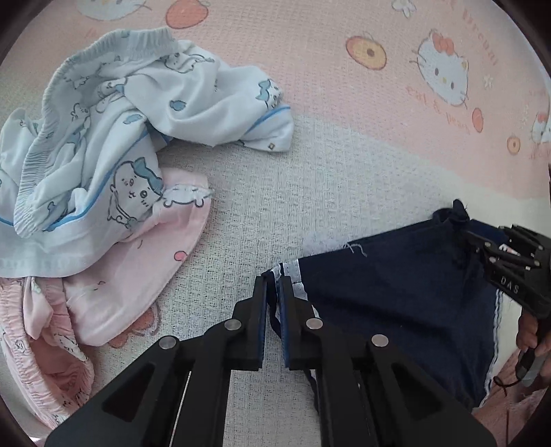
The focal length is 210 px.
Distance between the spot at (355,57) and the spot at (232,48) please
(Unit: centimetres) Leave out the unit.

16.0

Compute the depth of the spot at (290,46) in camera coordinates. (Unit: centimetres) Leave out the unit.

18.9

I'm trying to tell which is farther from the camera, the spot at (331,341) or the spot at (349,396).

spot at (331,341)

